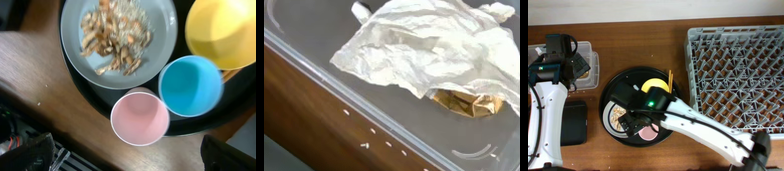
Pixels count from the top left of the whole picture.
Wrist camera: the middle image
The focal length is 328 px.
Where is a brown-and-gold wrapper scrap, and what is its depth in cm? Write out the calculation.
Position in the image: (470, 103)
Edge pixels: (433, 100), (499, 109)
Size in pixels = sqrt((499 - 433)^2 + (109 - 100)^2) = 67 px
Physical size ≈ 6.1 cm
Distance = focal length * physical size / size in pixels = 328 * 6.1 / 67 = 29.9 cm
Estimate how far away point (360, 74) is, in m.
0.30
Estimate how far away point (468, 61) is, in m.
0.29
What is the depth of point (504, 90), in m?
0.29
